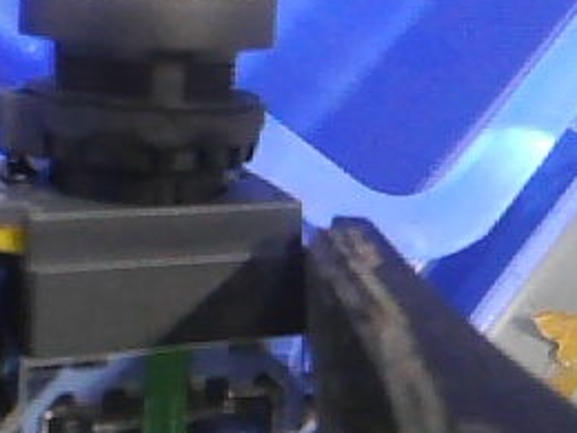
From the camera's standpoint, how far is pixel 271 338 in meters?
0.09

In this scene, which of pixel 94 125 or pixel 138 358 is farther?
pixel 94 125

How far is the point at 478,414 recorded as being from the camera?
0.297ft

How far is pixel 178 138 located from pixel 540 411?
4.8 cm

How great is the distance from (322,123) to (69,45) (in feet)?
1.08

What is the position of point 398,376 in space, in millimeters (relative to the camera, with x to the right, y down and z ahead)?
(9, 13, 98)

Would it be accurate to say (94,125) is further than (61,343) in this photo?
Yes

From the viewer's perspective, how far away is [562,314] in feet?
4.28

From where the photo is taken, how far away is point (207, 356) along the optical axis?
84mm

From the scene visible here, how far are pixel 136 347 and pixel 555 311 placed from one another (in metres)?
1.25

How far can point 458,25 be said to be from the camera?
470mm

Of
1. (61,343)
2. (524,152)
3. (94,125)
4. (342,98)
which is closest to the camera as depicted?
(61,343)

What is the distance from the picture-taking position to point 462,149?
0.915 feet

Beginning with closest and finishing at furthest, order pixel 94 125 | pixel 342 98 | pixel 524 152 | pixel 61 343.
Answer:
pixel 61 343, pixel 94 125, pixel 524 152, pixel 342 98

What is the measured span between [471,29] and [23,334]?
38.3 centimetres

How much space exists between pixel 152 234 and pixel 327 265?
2.1cm

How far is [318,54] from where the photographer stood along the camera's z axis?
457 mm

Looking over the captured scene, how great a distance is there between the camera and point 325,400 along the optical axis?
78mm

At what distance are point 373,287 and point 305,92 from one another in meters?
0.34

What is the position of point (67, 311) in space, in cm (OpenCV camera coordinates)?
(-1.8, 0.8, 8.9)

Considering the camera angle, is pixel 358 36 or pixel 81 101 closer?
pixel 81 101

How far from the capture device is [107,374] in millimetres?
80

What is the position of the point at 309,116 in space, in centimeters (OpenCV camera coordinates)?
(0.9, -4.0, 44.7)
